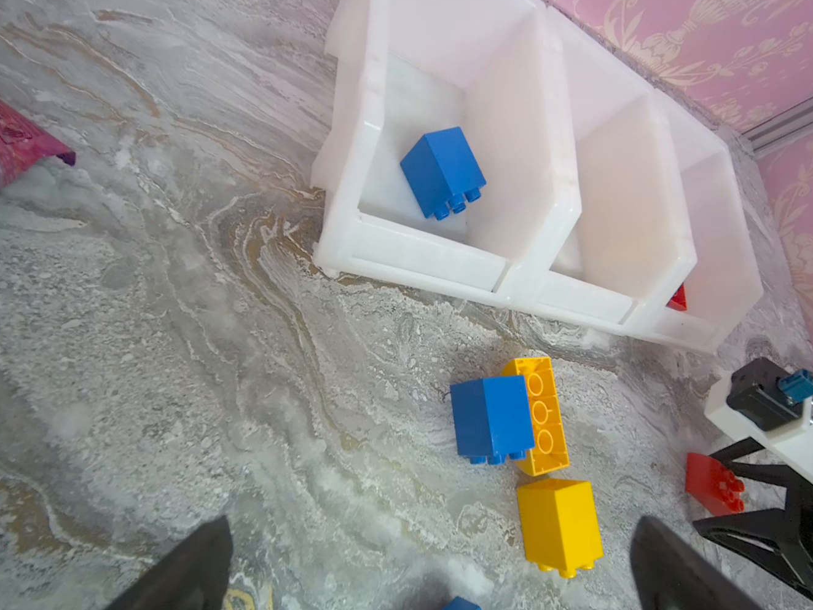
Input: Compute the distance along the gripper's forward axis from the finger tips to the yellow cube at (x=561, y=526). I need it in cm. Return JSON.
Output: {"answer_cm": 9.0}
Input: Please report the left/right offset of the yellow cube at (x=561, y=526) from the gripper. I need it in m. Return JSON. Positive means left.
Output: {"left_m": -0.072}
